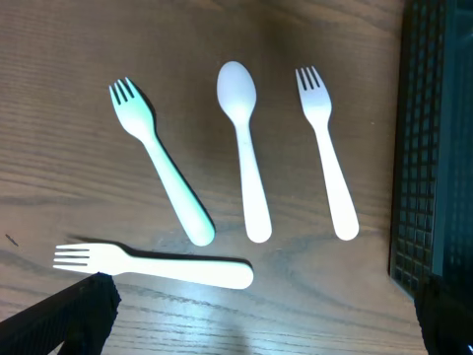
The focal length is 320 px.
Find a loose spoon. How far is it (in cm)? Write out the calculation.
Location: (243, 148)
Edges: (232, 61), (253, 242)
Size in the image = √((253 - 232)² + (242 - 61)²) = 182 px
Real size ≈ 16.1 cm
Distance from the camera = focal length × real size / size in the image = 320 × 16.1 / 182 = 28.3 cm
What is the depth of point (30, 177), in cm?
26.6
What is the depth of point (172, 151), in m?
0.277
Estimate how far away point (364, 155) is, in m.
0.293
